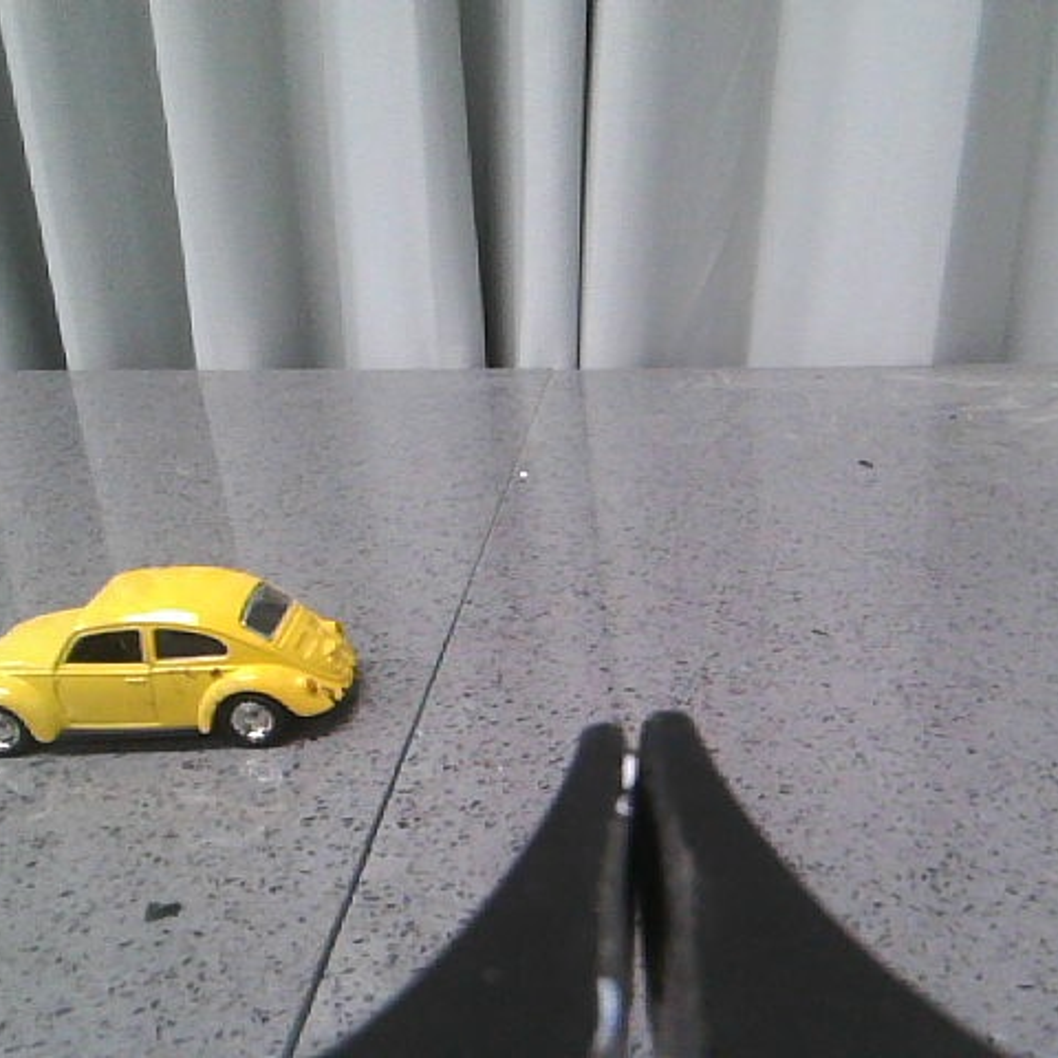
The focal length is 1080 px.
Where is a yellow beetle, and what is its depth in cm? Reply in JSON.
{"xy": [186, 649], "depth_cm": 29.9}
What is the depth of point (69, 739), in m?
0.308
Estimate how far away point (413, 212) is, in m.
0.660
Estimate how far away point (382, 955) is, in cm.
23.1
